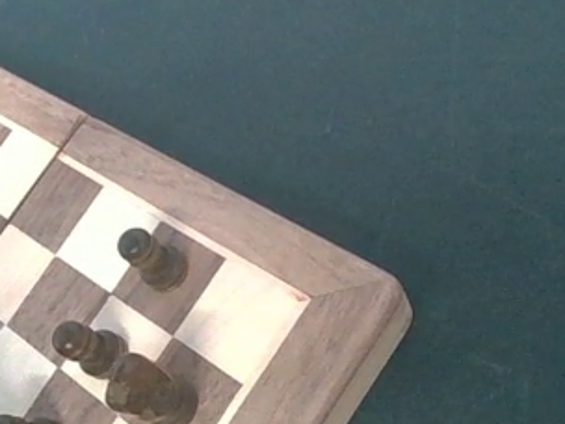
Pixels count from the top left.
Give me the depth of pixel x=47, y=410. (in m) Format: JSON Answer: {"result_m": 0.234}
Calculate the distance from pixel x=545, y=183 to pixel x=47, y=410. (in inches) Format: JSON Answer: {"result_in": 7.1}
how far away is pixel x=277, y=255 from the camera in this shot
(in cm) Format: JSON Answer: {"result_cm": 23.3}
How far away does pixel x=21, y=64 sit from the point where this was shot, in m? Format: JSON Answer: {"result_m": 0.345}
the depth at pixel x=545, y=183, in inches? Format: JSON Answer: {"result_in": 9.6}
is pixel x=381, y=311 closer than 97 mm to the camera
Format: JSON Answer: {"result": false}
